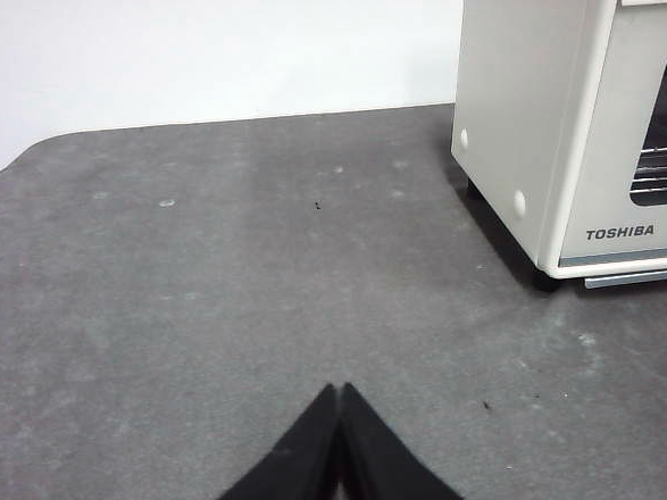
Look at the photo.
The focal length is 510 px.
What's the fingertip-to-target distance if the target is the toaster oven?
roughly 214 mm
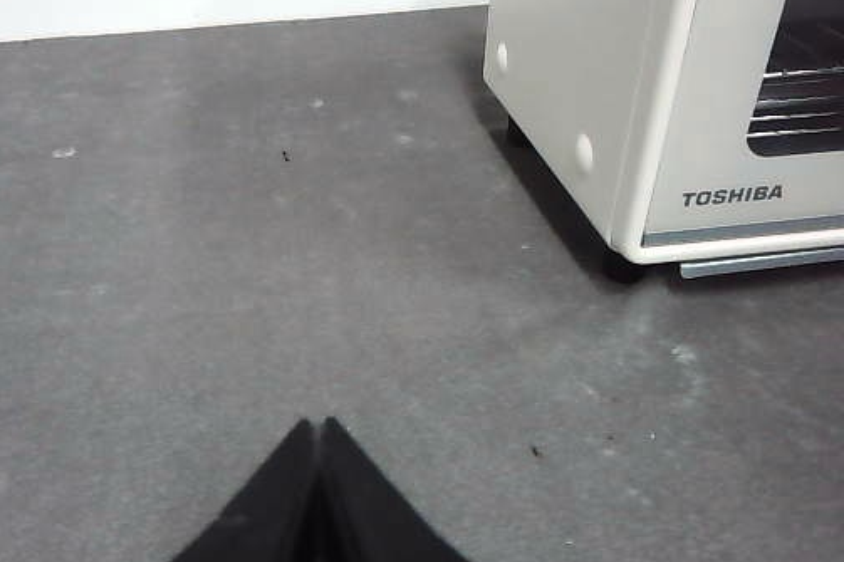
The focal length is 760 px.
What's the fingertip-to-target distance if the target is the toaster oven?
roughly 215 mm
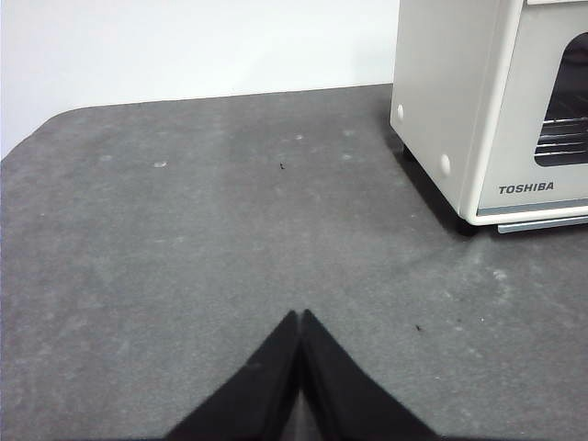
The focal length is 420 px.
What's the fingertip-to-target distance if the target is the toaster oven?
roughly 213 mm
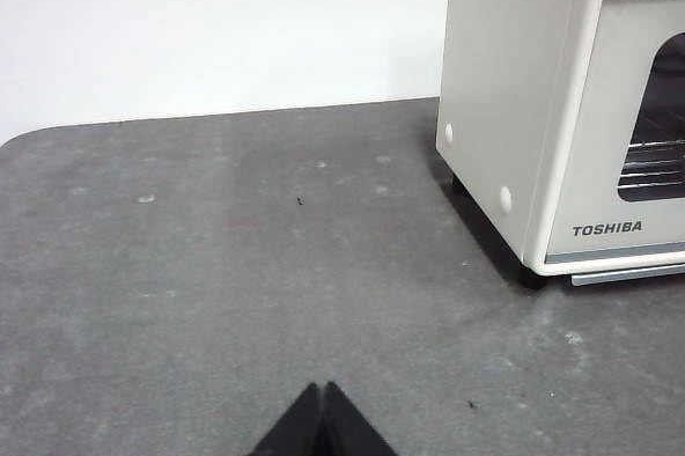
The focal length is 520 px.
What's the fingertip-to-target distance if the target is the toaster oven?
roughly 215 mm
